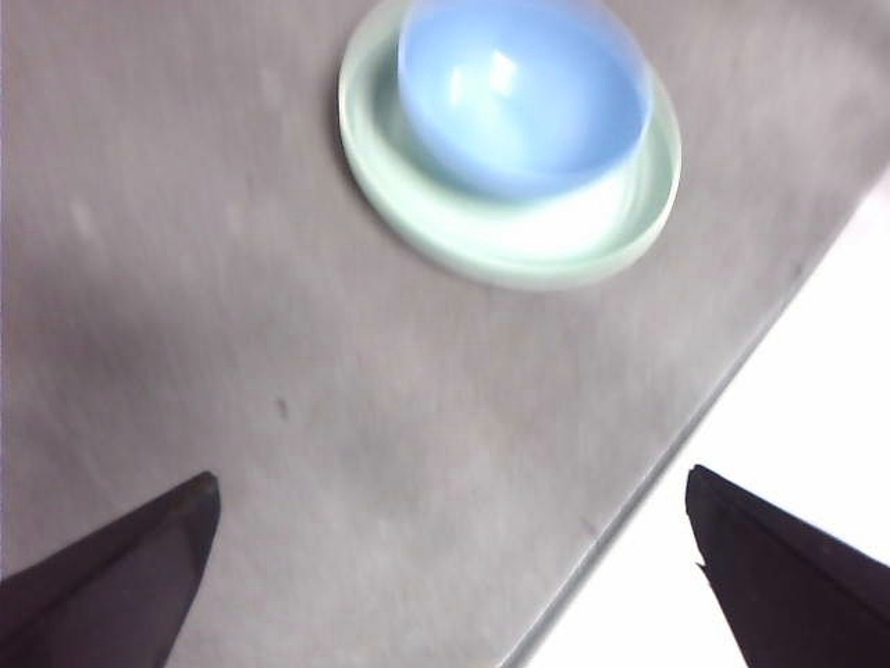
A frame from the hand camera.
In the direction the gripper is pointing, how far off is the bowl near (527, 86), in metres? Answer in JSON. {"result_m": 0.304}
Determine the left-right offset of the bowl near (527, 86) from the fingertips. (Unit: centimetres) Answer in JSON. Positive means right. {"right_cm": 4.2}
